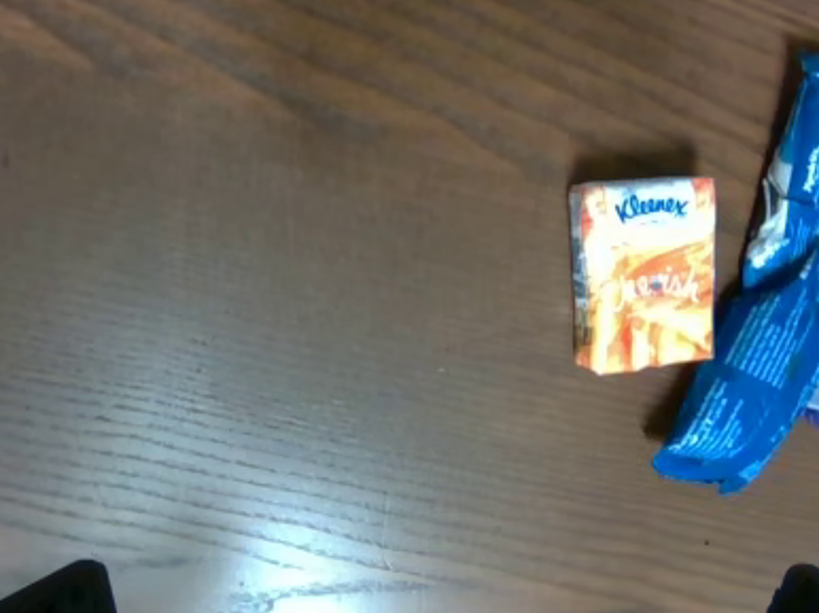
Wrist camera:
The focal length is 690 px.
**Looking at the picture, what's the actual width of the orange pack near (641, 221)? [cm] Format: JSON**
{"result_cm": 5.5}

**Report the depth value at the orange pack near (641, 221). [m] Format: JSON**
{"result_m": 0.259}

